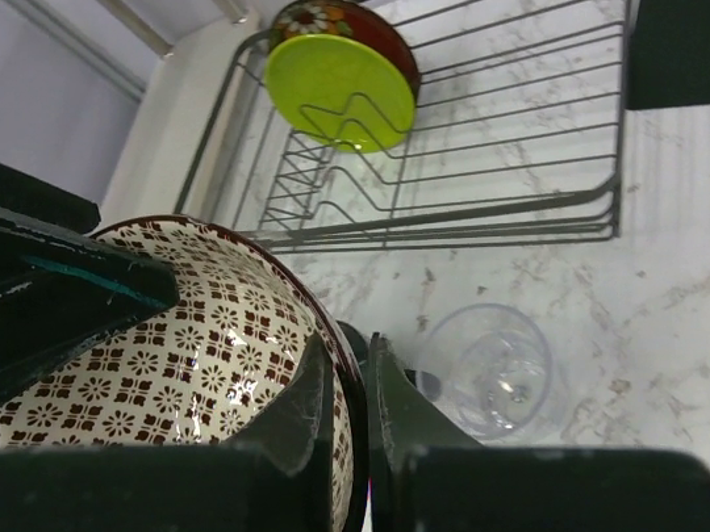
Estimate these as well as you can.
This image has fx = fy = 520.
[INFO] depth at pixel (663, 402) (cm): 32
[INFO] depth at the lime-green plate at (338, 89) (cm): 49
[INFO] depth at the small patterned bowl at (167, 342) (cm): 17
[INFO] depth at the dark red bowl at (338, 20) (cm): 45
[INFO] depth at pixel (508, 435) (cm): 36
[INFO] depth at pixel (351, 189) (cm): 56
